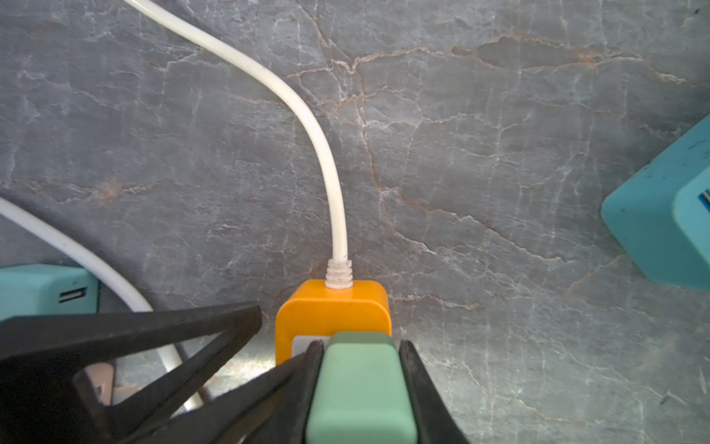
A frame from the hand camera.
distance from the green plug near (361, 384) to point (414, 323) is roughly 72 millimetres
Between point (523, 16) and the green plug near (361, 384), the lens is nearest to the green plug near (361, 384).
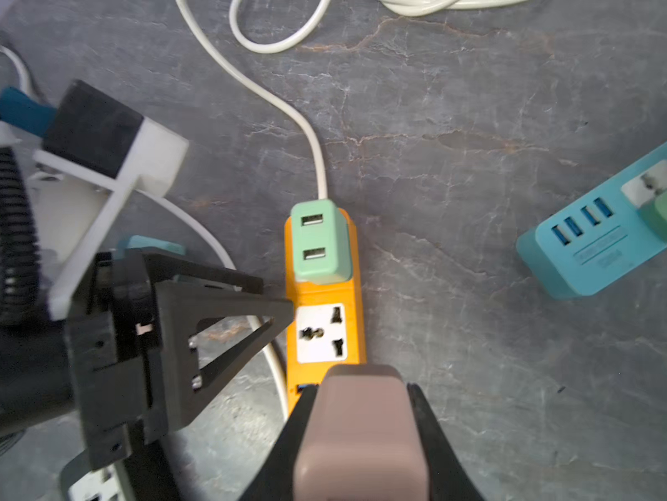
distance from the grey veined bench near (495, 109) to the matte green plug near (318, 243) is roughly 190 millimetres
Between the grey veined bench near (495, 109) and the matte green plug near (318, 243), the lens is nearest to the matte green plug.
